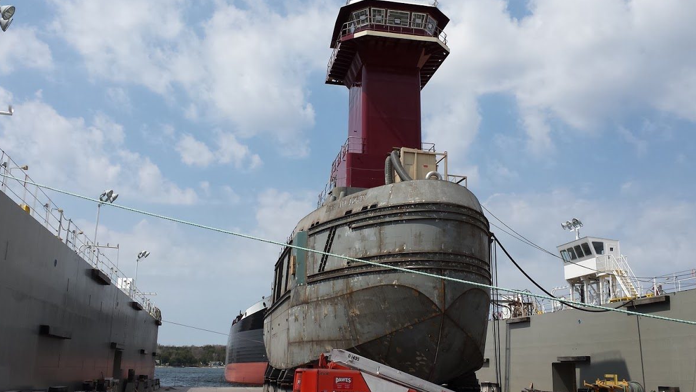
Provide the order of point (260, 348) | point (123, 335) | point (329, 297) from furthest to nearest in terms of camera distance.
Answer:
point (260, 348) > point (123, 335) > point (329, 297)

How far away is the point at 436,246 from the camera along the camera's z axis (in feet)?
38.7

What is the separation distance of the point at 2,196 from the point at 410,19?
44.3ft

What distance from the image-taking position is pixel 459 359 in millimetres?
12101

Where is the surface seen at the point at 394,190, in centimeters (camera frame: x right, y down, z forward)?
(102, -11, 1247)

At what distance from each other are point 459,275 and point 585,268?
1438 centimetres

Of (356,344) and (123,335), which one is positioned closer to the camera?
(356,344)

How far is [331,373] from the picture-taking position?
30.3ft

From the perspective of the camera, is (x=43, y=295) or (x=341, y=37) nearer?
(x=43, y=295)

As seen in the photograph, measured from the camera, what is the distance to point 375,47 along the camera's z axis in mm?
18474

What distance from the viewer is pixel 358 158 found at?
56.6ft

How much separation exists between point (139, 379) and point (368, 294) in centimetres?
1729

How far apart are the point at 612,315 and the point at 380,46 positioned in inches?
447

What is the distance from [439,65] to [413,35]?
284 centimetres

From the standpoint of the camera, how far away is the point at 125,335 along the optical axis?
24.4 m

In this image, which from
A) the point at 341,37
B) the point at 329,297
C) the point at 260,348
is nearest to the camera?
the point at 329,297

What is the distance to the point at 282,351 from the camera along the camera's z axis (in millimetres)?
15886

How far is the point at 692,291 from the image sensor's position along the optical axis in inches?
609

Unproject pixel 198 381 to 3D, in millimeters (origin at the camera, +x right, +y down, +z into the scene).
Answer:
(-15805, 19644, 60649)

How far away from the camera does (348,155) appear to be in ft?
56.2

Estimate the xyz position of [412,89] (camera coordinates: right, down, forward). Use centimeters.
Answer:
(210, -347, 1862)

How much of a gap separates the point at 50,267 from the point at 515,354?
17372 millimetres

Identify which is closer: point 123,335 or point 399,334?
point 399,334
